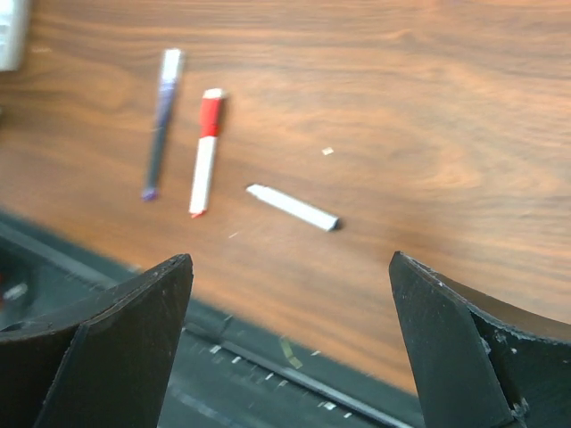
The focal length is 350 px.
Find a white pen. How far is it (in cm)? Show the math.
Location: (272, 196)
Edges: (248, 186), (339, 227)
Apparent size = sqrt((339 - 248)^2 + (227 - 186)^2) = 100 px
Physical size ≈ 8.5 cm
Depth = focal length * physical size / apparent size = 350 * 8.5 / 100 = 29.8 cm
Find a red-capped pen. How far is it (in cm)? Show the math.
Location: (212, 97)
Edges: (194, 217), (214, 88)
Apparent size = sqrt((214 - 194)^2 + (217 - 88)^2) = 131 px
Physical size ≈ 11.5 cm
Depth = focal length * physical size / apparent size = 350 * 11.5 / 131 = 30.7 cm
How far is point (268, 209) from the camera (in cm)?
29.8
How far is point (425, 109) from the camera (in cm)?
24.8
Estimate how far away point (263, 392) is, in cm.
30.9
